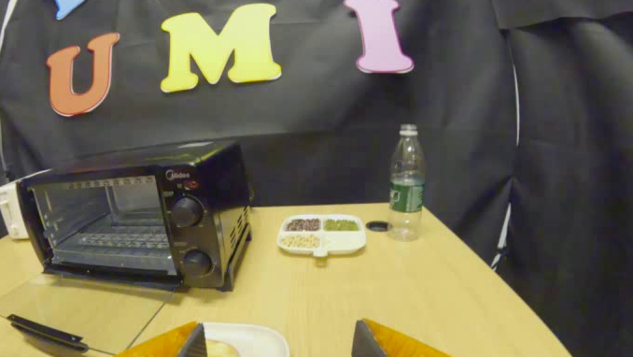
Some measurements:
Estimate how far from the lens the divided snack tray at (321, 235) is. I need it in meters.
0.533 meters
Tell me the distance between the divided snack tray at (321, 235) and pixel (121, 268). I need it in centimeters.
35.3 centimeters
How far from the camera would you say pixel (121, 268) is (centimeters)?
36.9 centimeters
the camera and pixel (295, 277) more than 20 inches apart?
no
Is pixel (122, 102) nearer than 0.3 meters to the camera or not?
no
